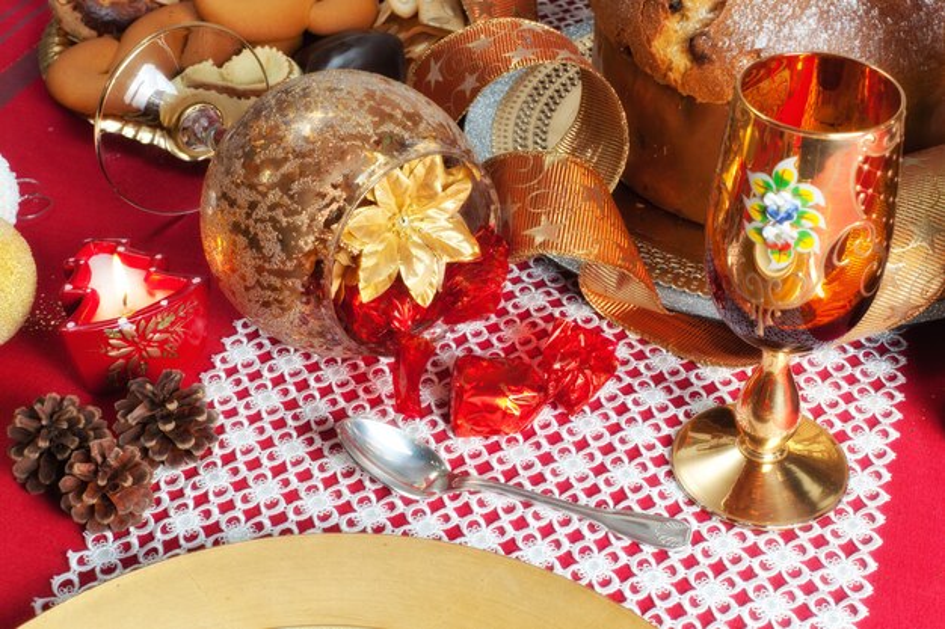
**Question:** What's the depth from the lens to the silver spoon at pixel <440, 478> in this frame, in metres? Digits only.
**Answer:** 0.633

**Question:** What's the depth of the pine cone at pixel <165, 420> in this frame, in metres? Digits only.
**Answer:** 0.643

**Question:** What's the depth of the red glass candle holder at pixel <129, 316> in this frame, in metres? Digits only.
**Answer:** 0.652

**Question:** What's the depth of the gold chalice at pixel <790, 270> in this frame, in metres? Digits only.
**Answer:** 0.569

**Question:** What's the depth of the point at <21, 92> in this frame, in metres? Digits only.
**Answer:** 0.825

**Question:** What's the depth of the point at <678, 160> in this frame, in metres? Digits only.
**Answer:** 0.701

